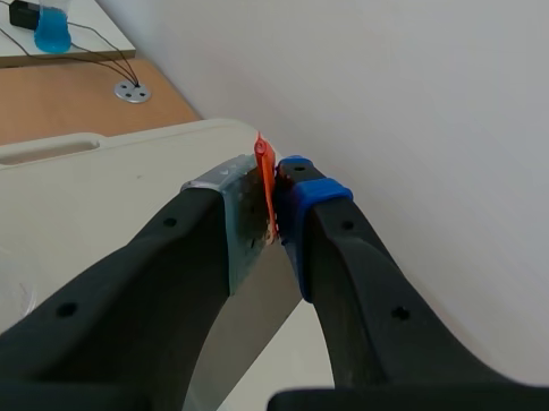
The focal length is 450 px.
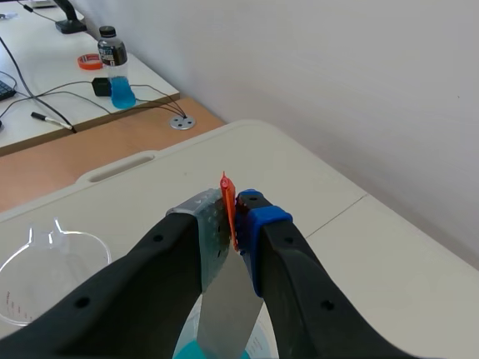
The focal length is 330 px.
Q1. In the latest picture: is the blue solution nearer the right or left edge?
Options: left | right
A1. left

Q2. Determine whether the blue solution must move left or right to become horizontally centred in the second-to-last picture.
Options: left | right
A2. right

